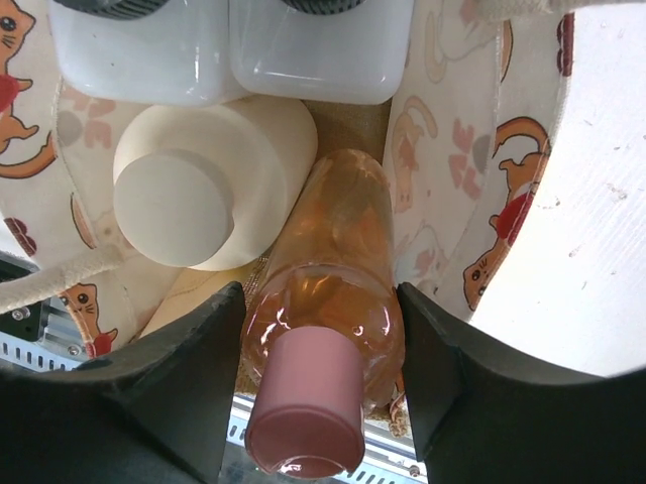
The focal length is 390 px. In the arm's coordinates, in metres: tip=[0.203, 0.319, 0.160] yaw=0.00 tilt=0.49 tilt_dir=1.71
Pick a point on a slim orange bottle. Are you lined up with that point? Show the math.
Slim orange bottle: pixel (324, 330)
Going straight down, the gripper lands at: (320, 291)
Offset right in the image ≈ 0.004 m
Offset up in the image ≈ 0.010 m (measured parallel to the ground, though from here the point appears below the landing spot)
Image right, in the arm's axes = (cos(yaw), sin(yaw)) = (cos(0.00), sin(0.00)) = (1.000, 0.000)
Image up, in the arm's axes = (-sin(yaw), cos(yaw)) = (0.000, 1.000)
Move = offset right * image right + offset up * image up = 0.004 * (1.000, 0.000) + 0.010 * (0.000, 1.000) = (0.004, 0.010) m
Target = tip + move = (0.203, 0.319) + (0.004, 0.010) = (0.207, 0.329) m
Length of the move = sqrt(0.004^2 + 0.010^2) = 0.011 m
Lined up (within 0.02 m)? 0.011 < 0.02, so yes
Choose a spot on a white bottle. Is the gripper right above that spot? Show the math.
White bottle: pixel (346, 55)
Going straight down, the gripper lands at: (320, 291)
Offset right in the image ≈ 0.009 m
Offset up in the image ≈ 0.080 m
Image right, in the arm's axes = (cos(yaw), sin(yaw)) = (cos(0.00), sin(0.00)) = (1.000, 0.000)
Image up, in the arm's axes = (-sin(yaw), cos(yaw)) = (0.000, 1.000)
Move = offset right * image right + offset up * image up = 0.009 * (1.000, 0.000) + 0.080 * (0.000, 1.000) = (0.009, 0.080) m
Target = tip + move = (0.203, 0.319) + (0.009, 0.080) = (0.212, 0.399) m
Length of the move = sqrt(0.009^2 + 0.080^2) = 0.081 m
Lined up (within 0.02 m)? 0.081 >= 0.02, so no
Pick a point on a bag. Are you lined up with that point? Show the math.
Bag: pixel (471, 121)
Going straight down, the gripper lands at: (320, 291)
Offset right in the image ≈ 0.055 m
Offset up in the image ≈ 0.060 m
Image right, in the arm's axes = (cos(yaw), sin(yaw)) = (cos(0.00), sin(0.00)) = (1.000, 0.000)
Image up, in the arm's axes = (-sin(yaw), cos(yaw)) = (0.000, 1.000)
Move = offset right * image right + offset up * image up = 0.055 * (1.000, 0.000) + 0.060 * (0.000, 1.000) = (0.055, 0.060) m
Target = tip + move = (0.203, 0.319) + (0.055, 0.060) = (0.258, 0.379) m
Length of the move = sqrt(0.055^2 + 0.060^2) = 0.081 m
Lined up (within 0.02 m)? 0.081 >= 0.02, so no
